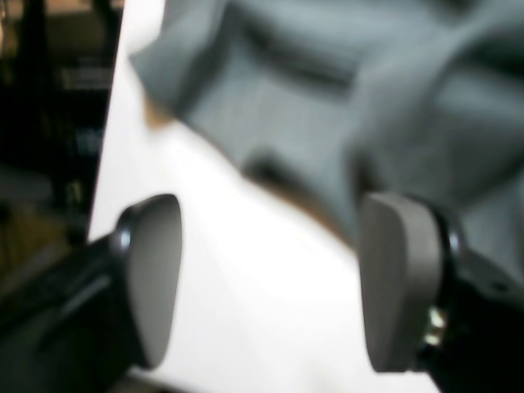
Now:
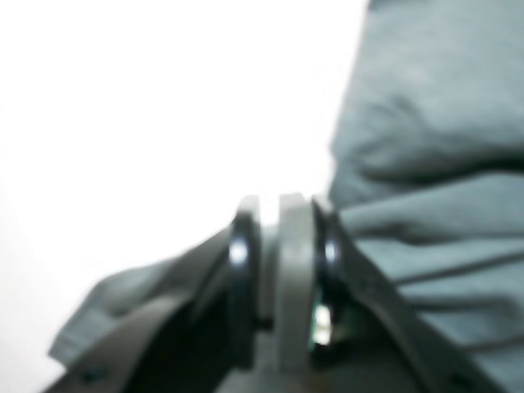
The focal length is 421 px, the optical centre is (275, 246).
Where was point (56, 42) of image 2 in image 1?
out of view
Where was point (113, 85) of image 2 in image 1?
out of view
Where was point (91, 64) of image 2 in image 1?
out of view
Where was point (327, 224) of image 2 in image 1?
on the gripper
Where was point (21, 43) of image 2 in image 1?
out of view
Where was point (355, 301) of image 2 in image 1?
on the gripper
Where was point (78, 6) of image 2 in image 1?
out of view
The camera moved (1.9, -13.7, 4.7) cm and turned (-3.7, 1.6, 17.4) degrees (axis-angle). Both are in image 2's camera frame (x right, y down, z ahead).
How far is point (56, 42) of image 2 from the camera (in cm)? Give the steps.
Same point in image 1: out of view, so can't triangulate
Depth by eye ~ 19.7 cm
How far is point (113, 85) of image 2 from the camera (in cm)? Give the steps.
Same point in image 1: out of view, so can't triangulate
Depth by eye ~ 18.7 cm
